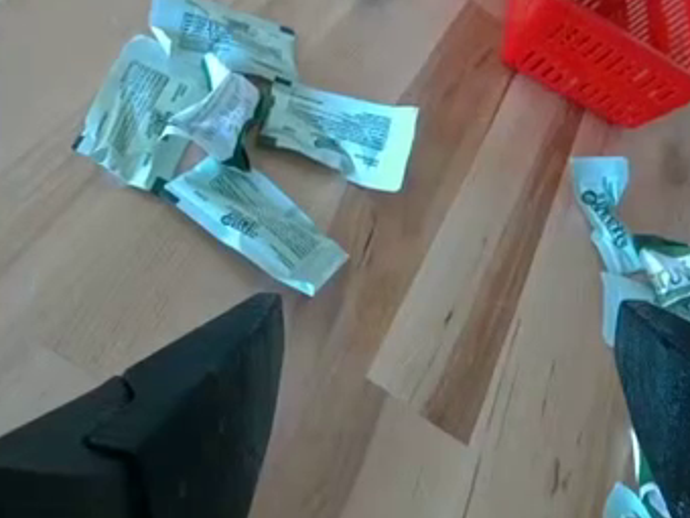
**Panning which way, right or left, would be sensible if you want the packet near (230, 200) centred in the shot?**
Left.

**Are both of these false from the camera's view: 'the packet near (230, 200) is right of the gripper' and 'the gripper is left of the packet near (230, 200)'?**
Yes.

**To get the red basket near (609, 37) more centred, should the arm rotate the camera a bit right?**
Yes.

